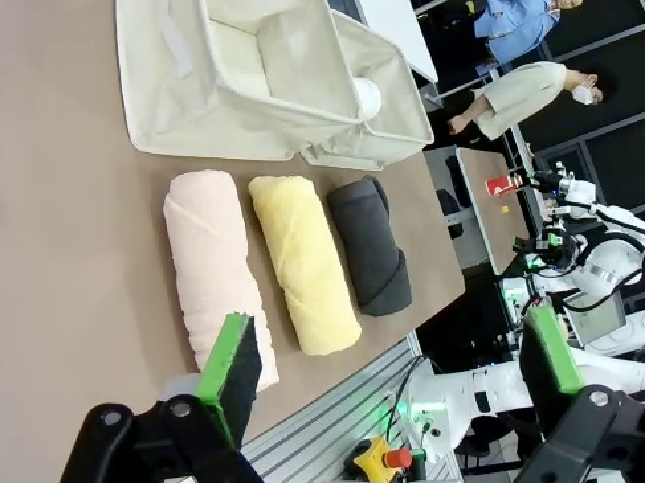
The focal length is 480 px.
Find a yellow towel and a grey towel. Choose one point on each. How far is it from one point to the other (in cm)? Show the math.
Yellow towel: at (289, 211), depth ~ 54.9 cm
Grey towel: at (356, 204), depth ~ 70.9 cm
Gap across the image ~ 6.9 cm
Depth gap = 70.9 - 54.9 = 16.0 cm
Straight-line distance = sqrt(gap across the image**2 + depth gap**2) = sqrt(6.9**2 + 16.0**2) = 17.4 cm
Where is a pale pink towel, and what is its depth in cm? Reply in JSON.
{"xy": [216, 283], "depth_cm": 41.0}
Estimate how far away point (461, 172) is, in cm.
204.8
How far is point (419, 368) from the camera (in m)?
1.111
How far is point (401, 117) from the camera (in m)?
0.930
